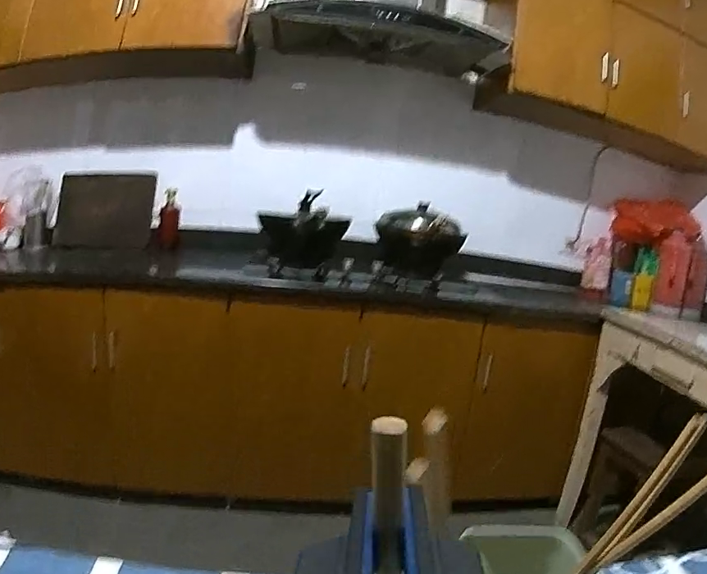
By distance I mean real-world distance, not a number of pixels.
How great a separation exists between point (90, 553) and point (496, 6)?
241.0 centimetres

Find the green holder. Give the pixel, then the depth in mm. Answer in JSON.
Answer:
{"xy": [526, 567], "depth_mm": 324}

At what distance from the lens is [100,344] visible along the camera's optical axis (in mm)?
1381

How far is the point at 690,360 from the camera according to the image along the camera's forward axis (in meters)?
1.058

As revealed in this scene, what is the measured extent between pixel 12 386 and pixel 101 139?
1030 mm

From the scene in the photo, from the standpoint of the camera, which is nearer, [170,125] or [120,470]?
[120,470]

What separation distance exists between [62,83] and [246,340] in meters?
1.433

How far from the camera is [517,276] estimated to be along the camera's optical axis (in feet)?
6.831

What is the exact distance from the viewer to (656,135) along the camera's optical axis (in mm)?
1698

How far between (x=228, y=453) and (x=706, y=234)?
87.48 inches

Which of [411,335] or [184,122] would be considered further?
[184,122]

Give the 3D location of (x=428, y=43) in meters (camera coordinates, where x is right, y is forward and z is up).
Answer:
(0.244, 1.623, 0.874)

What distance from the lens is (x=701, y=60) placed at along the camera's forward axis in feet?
5.445

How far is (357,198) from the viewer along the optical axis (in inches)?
78.09

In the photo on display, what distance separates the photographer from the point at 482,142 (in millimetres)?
2005

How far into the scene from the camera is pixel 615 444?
1320 millimetres

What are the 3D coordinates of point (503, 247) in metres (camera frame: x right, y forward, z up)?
(0.627, 2.073, 0.181)

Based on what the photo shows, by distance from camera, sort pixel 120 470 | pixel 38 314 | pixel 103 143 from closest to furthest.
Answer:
pixel 38 314 → pixel 120 470 → pixel 103 143

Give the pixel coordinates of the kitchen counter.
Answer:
(193,266)
